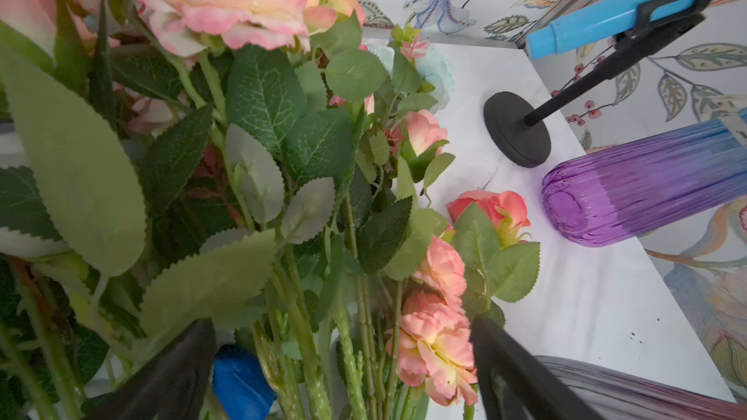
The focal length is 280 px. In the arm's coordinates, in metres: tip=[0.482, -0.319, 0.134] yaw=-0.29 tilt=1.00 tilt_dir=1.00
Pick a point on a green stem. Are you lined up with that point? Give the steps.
Green stem: pixel (47, 413)
Going straight down, the gripper lands at: (314, 334)
Error right in the image ~ -0.099 m
Error up in the image ~ -0.028 m
Image right, in the arm's axes = (cos(yaw), sin(yaw)) = (cos(-0.29), sin(-0.29)) = (0.958, -0.286)
Image up, in the arm's axes = (-sin(yaw), cos(yaw)) = (0.286, 0.958)
Move = error right * image right + error up * image up = -0.099 * (0.958, -0.286) + (-0.028) * (0.286, 0.958) = (-0.103, 0.001) m
Target = tip + move = (0.482, -0.319) + (-0.103, 0.001) = (0.379, -0.318) m
Length of the move = sqrt((-0.103)**2 + 0.001**2) = 0.103 m
Lined up (within 0.02 m)? 0.103 >= 0.02, so no
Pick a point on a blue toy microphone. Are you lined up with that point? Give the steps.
Blue toy microphone: pixel (659, 4)
Going straight down, the gripper lands at: (314, 334)
Error right in the image ~ 0.256 m
Error up in the image ~ 0.223 m
Image right, in the arm's axes = (cos(yaw), sin(yaw)) = (cos(-0.29), sin(-0.29)) = (0.958, -0.286)
Image up, in the arm's axes = (-sin(yaw), cos(yaw)) = (0.286, 0.958)
Move = error right * image right + error up * image up = 0.256 * (0.958, -0.286) + 0.223 * (0.286, 0.958) = (0.309, 0.140) m
Target = tip + move = (0.482, -0.319) + (0.309, 0.140) = (0.791, -0.179) m
Length of the move = sqrt(0.309**2 + 0.140**2) = 0.339 m
Lined up (within 0.02 m)? 0.339 >= 0.02, so no
